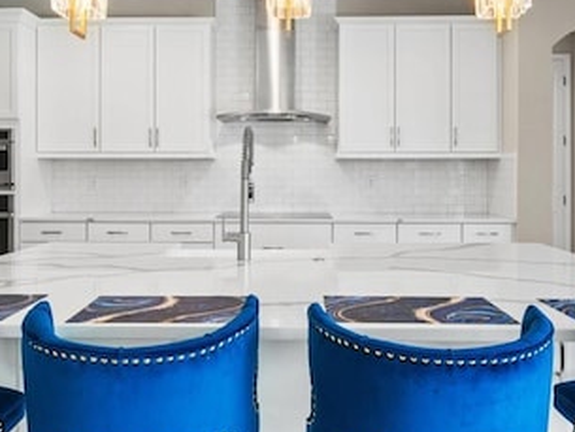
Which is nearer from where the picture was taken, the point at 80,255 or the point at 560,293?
the point at 560,293

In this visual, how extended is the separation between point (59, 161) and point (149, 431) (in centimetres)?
471

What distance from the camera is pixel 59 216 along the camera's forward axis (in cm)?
533

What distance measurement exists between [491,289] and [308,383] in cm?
61

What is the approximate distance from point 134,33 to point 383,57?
183cm

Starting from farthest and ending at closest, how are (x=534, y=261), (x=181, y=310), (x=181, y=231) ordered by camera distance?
(x=181, y=231)
(x=534, y=261)
(x=181, y=310)

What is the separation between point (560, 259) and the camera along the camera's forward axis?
2838 mm

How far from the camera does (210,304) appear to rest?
1.93 metres

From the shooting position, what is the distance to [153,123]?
5436 mm

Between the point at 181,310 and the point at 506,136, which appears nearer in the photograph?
the point at 181,310

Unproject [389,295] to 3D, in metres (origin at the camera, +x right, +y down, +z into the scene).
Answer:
(0.28, 0.21, 2.08)

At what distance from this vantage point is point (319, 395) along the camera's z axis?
1497 mm

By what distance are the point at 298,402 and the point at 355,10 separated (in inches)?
167

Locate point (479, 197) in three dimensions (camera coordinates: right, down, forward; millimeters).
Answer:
(1476, -152, 5773)

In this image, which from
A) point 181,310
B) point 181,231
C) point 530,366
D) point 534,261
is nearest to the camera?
point 530,366

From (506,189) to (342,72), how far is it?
1437 mm

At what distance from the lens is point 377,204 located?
19.0 feet

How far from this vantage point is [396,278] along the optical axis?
238cm

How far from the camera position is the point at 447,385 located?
4.46 feet

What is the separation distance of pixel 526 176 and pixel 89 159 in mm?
3230

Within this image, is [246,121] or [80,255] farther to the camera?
[246,121]

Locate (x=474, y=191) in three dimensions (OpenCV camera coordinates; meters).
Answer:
(1.43, -0.20, 5.77)

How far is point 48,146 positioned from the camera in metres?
5.45
